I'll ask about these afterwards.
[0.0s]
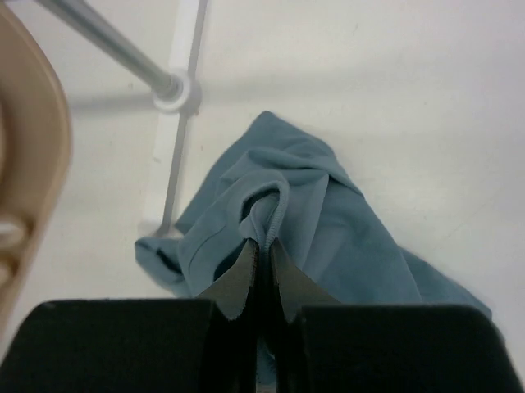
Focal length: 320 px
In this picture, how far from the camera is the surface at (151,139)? 423 mm
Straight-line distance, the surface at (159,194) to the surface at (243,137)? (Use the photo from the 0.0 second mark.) 124 mm
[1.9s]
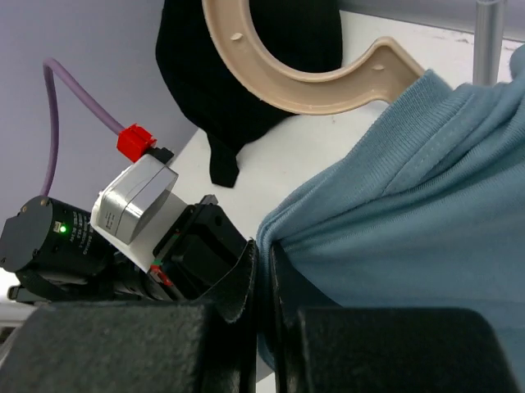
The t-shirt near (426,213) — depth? 122 mm
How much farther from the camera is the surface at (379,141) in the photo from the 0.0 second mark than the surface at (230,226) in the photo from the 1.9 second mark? 115 mm
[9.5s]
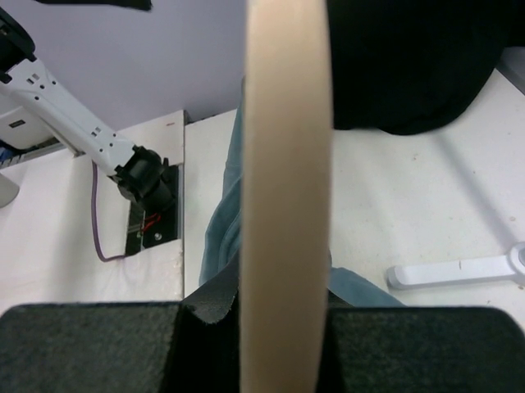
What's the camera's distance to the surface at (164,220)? 649 mm
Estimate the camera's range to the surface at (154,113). 849 mm
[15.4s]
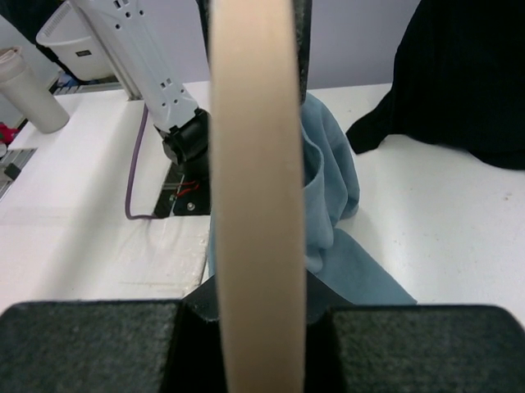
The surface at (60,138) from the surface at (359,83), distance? 737 mm
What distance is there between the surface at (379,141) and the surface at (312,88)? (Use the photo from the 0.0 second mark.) 102 mm
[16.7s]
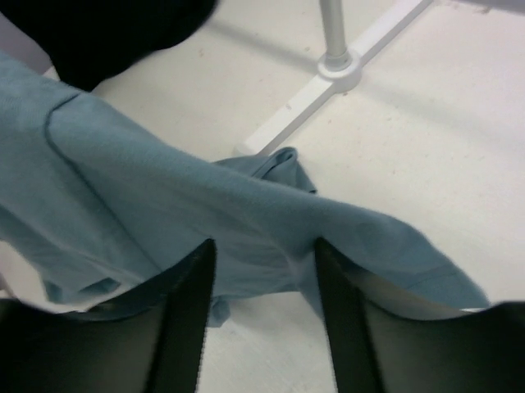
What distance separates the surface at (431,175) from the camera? 358 mm
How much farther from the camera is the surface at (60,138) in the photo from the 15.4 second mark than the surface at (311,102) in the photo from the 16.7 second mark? 370 mm
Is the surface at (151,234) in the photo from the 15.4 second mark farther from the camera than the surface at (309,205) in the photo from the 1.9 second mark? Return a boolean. True
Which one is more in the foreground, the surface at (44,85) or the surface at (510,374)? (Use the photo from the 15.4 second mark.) The surface at (510,374)
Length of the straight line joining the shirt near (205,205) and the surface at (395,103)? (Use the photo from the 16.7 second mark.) 354 mm
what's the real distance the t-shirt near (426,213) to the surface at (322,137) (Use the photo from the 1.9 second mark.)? 506 mm
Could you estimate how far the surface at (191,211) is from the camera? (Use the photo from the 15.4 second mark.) 574 mm
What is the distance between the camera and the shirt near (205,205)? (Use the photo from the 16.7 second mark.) 134 mm
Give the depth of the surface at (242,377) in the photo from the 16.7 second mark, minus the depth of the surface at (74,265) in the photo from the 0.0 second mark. -103 mm
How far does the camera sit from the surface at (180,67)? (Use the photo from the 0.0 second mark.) 400 mm
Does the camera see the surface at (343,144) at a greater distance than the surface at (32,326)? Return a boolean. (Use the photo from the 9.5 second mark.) True
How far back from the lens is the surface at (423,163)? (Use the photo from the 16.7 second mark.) 366 mm
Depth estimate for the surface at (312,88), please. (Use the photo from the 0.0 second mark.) 388 mm
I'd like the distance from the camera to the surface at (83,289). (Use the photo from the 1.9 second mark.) 269 mm
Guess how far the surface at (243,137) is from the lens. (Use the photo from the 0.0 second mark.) 385 mm
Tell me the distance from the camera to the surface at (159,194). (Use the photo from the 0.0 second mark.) 393 mm
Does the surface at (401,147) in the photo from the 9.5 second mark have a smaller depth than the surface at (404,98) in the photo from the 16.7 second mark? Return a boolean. False
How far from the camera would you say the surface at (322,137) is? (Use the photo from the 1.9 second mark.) 610 mm
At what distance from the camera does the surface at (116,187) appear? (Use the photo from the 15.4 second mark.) 650 mm
